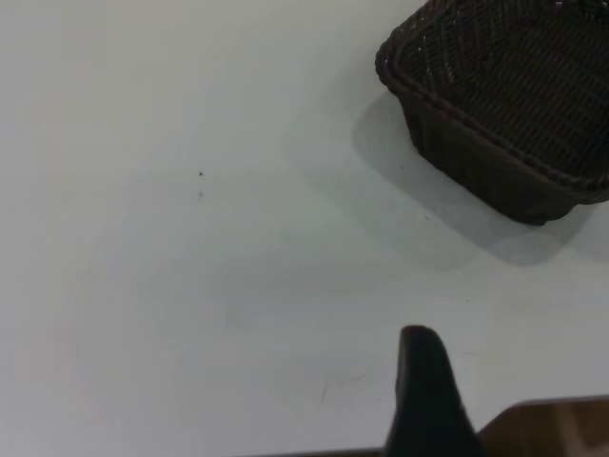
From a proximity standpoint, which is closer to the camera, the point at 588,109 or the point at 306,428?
the point at 306,428

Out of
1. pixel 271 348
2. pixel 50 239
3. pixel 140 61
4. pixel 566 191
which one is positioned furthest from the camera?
pixel 140 61

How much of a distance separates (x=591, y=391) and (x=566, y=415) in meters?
0.026

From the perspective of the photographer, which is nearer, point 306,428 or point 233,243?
point 306,428

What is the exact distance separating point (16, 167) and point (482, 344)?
0.409 metres

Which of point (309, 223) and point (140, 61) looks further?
point (140, 61)

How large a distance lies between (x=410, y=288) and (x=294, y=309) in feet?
0.301

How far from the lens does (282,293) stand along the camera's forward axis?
0.451 m

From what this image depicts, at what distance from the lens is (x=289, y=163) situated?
1.655 feet

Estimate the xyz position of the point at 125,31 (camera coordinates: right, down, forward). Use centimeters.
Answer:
(-18.0, -19.8, 57.2)

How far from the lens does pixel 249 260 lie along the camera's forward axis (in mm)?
464

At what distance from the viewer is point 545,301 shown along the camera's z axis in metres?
0.447

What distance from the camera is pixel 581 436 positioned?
404mm

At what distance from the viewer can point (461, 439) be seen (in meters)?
0.084

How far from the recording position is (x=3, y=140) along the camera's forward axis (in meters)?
0.515

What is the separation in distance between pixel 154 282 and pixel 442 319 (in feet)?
0.733

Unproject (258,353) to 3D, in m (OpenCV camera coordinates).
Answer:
(-0.039, 0.087, 0.430)

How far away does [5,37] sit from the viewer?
570 mm

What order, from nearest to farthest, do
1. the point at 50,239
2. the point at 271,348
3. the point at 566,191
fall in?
the point at 566,191 < the point at 271,348 < the point at 50,239

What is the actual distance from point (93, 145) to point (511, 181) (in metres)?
0.348

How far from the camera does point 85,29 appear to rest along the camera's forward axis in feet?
1.881

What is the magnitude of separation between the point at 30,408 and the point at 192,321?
0.125 metres

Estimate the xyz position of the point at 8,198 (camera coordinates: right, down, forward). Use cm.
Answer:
(-25.2, -3.1, 49.0)
